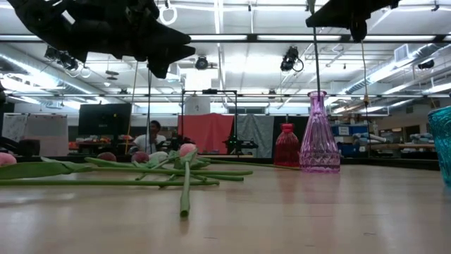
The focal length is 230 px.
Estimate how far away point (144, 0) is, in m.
0.390
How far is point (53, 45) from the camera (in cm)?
41.2
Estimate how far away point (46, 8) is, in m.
0.371
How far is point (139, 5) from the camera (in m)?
0.388
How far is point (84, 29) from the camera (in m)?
0.383
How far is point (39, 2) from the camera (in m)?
0.378
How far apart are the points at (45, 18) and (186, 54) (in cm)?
22.8
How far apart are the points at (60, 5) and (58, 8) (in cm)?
0.4
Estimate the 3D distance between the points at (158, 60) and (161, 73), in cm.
4.1
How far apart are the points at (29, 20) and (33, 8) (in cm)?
2.0
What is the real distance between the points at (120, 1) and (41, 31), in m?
0.176
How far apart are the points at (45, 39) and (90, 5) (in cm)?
9.4
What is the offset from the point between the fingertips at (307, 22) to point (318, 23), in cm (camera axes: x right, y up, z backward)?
1.5, -0.8, 1.4
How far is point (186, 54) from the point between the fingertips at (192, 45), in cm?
2.3
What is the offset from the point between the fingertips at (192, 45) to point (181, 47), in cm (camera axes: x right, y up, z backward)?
-2.3, 0.4, -2.1
